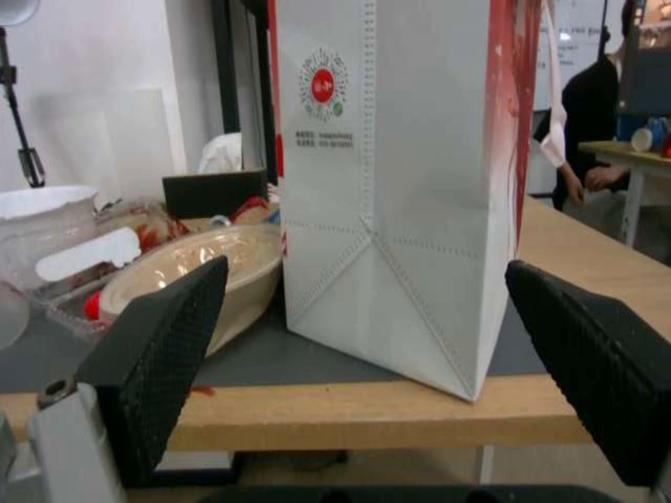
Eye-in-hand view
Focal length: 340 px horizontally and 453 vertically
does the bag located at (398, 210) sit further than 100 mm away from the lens yes
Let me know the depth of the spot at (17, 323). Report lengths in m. 0.363 m
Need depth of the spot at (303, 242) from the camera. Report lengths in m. 0.307 m
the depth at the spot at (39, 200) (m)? 0.596 m
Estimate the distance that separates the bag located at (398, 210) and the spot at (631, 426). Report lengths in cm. 18.4 cm
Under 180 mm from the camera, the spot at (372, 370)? no
